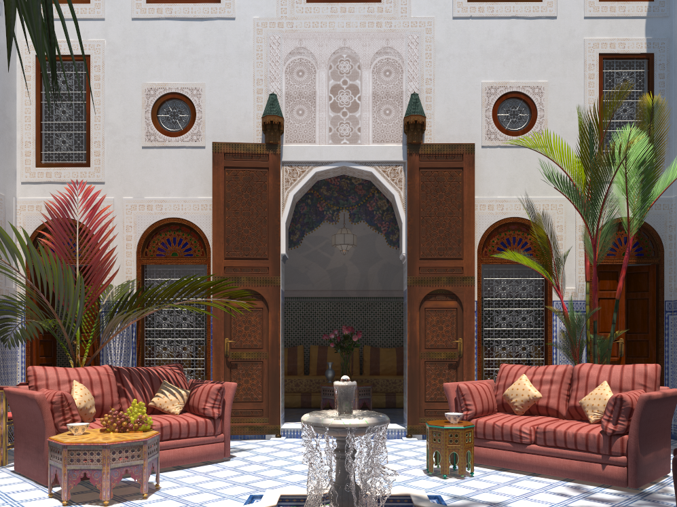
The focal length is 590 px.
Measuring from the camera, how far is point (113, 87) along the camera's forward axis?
5.44m

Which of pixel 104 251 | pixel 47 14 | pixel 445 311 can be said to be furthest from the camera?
pixel 445 311

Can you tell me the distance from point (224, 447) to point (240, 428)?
87cm

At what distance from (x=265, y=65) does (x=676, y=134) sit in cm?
357

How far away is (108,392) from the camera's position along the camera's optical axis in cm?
389

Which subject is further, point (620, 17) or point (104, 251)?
point (620, 17)

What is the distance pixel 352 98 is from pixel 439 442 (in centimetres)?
315

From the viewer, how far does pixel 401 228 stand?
17.3ft

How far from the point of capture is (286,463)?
391 centimetres

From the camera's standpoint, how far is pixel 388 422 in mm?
2572

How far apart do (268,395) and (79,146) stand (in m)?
4.62

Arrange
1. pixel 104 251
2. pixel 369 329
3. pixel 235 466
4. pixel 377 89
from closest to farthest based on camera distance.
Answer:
1. pixel 235 466
2. pixel 104 251
3. pixel 377 89
4. pixel 369 329

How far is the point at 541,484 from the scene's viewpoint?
3.30 meters

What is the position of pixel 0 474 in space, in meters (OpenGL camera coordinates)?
(-2.12, -1.37, -3.57)

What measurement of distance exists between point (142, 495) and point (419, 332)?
106 inches

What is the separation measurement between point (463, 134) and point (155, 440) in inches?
143

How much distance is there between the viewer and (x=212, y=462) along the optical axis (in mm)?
3983

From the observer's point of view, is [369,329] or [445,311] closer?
[445,311]

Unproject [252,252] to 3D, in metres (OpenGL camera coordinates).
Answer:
(-0.73, 0.01, -5.12)

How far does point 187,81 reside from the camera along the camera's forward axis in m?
5.44

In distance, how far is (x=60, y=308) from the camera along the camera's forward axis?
405cm

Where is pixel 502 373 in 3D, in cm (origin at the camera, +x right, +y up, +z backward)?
(120, -87, -425)

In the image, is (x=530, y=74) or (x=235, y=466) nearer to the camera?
(x=235, y=466)
